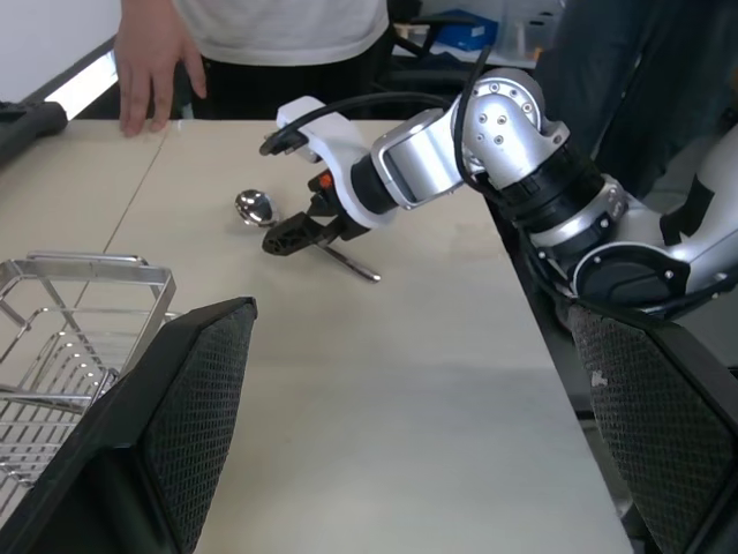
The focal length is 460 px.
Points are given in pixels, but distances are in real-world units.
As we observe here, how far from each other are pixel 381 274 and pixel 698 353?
0.362 meters

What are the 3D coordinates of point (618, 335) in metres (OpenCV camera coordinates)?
(0.045, 0.010, 0.082)

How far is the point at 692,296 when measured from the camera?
28.1 cm

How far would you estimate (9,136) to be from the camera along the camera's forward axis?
53.3 centimetres

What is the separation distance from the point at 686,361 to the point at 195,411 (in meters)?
0.076

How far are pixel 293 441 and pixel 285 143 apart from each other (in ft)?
0.700

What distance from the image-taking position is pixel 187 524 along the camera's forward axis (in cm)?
6.8

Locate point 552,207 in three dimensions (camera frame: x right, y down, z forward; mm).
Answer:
(118, -46, 292)

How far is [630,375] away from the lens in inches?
3.11

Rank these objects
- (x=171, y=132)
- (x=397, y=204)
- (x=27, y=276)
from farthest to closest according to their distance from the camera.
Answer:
(x=171, y=132), (x=397, y=204), (x=27, y=276)

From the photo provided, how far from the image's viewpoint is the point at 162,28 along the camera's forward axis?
0.595 m

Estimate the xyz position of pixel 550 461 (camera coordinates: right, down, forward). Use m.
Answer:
(0.122, 0.124, 0.304)

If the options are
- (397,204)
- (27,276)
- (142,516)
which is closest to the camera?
(142,516)

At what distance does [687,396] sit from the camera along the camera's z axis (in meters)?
0.065

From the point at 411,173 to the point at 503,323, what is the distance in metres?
0.161

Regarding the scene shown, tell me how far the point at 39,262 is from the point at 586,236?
0.311 metres

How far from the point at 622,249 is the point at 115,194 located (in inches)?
20.18

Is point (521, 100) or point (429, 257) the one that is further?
point (429, 257)

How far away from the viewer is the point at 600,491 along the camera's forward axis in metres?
0.290

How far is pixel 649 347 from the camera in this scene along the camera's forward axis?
0.241 feet

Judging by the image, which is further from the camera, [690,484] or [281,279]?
[281,279]

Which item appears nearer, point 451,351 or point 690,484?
point 690,484

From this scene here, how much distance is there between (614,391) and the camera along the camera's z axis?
0.278 ft
